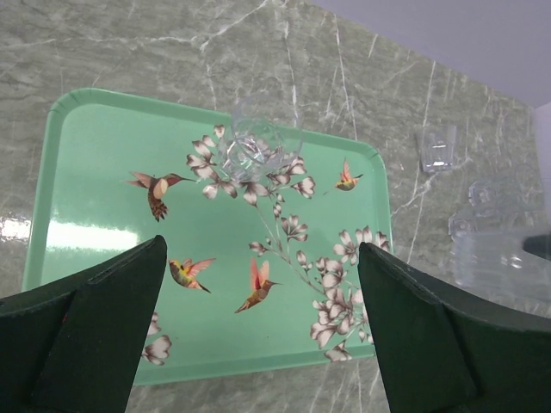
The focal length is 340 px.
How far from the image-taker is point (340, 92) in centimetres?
54.4

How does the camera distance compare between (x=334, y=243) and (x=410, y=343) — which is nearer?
(x=410, y=343)

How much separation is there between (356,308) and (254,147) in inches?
10.31

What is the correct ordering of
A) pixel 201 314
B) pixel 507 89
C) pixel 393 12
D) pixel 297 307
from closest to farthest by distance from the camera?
1. pixel 201 314
2. pixel 297 307
3. pixel 393 12
4. pixel 507 89

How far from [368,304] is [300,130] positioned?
0.376m

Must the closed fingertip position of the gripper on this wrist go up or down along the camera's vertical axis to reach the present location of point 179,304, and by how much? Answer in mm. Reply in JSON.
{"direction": "down", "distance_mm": 88}

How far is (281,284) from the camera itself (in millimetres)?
426

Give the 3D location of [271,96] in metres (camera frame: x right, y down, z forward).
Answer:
(-0.004, -0.161, 0.484)

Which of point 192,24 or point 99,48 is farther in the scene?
point 192,24

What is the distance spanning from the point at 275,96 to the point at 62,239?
12.81 inches

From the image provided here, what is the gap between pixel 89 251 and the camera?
0.344 meters

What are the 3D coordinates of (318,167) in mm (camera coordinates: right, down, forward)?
(63, -60, 488)

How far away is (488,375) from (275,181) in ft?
1.317

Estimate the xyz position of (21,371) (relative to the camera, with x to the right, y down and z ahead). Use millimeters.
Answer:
(-51, 33, 67)

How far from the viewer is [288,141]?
1.555ft

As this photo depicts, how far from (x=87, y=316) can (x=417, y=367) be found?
8.8 cm

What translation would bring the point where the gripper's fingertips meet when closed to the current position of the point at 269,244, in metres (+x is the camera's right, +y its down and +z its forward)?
(-0.001, 0.028, 0.280)

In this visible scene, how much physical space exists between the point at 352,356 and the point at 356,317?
0.052 metres

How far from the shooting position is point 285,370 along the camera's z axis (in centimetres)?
41.1

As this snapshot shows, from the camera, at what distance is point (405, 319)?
3.72 inches

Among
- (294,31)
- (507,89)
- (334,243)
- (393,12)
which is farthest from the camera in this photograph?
(507,89)

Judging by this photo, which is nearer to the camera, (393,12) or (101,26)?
(101,26)

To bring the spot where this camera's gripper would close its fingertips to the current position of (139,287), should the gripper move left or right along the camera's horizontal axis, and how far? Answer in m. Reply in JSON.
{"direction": "left", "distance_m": 0.043}

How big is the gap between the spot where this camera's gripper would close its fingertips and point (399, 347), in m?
0.070

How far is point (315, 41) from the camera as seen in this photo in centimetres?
54.3

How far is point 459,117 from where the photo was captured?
0.669m

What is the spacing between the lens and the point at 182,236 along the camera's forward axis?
0.386 meters
